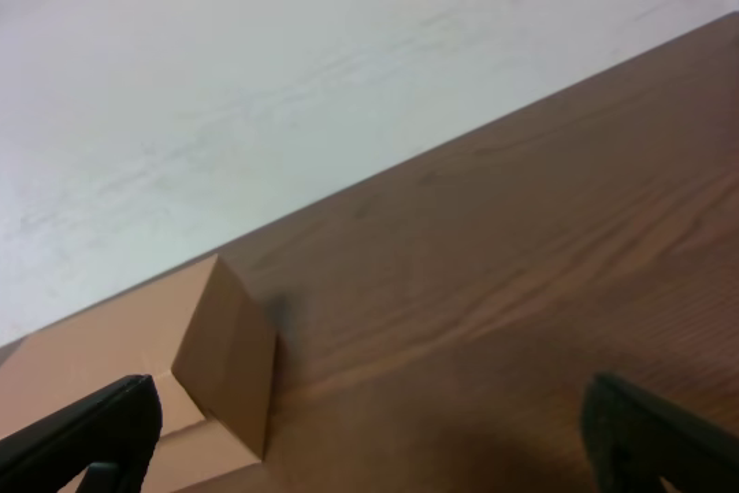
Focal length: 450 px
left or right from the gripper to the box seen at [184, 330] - Left.
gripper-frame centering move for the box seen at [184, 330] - Left by 12 centimeters and down by 10 centimeters.
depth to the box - 28 centimeters.
